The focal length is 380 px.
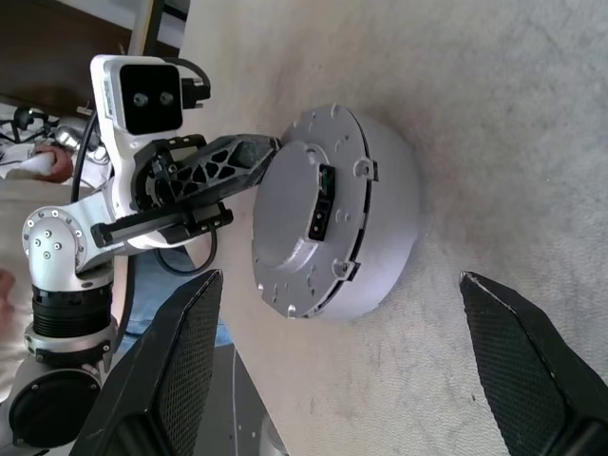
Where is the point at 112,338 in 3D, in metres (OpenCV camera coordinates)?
(-0.158, 0.094, 0.313)

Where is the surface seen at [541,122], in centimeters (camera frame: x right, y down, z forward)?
(8.7, -3.8, 13.2)

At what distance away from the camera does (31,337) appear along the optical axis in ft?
0.919

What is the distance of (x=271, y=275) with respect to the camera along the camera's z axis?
0.184m

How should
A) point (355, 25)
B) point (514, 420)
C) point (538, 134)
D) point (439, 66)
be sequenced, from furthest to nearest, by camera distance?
point (355, 25), point (439, 66), point (538, 134), point (514, 420)

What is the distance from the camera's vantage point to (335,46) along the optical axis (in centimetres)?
25.3

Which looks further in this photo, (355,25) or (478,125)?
(355,25)

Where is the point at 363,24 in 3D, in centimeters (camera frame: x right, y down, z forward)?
(4.0, -12.8, 23.1)

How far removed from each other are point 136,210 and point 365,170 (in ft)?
0.494

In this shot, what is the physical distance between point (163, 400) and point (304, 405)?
19.1 cm

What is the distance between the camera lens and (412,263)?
172mm

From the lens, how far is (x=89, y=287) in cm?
28.3

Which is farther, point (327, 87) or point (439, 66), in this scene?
point (327, 87)

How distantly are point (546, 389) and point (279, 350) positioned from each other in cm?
21.6

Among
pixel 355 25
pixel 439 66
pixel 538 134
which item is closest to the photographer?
pixel 538 134

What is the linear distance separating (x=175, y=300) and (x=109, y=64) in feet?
0.574

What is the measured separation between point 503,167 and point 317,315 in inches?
3.69

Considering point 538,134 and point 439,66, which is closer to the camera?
point 538,134

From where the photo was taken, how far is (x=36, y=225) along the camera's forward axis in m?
0.264

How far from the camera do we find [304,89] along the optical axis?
0.921 ft

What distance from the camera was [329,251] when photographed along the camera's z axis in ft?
0.486

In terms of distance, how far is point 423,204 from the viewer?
17.1cm

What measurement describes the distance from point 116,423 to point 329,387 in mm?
176
